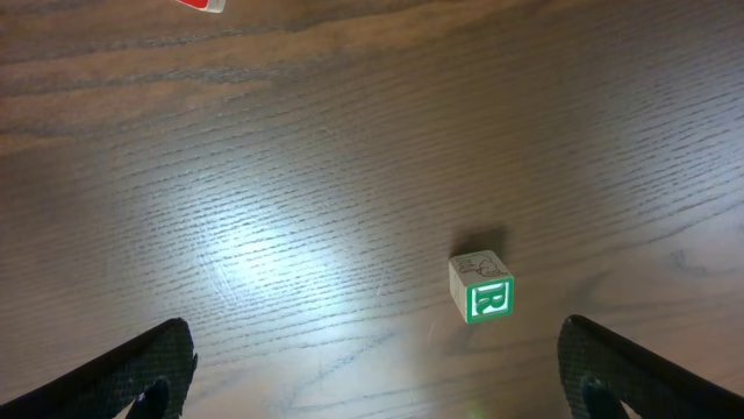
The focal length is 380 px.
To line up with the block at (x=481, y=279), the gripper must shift right.
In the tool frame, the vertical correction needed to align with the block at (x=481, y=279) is 6.0 cm down.
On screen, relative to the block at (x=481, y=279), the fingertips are lower.
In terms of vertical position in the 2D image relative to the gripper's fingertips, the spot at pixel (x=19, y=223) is further up.
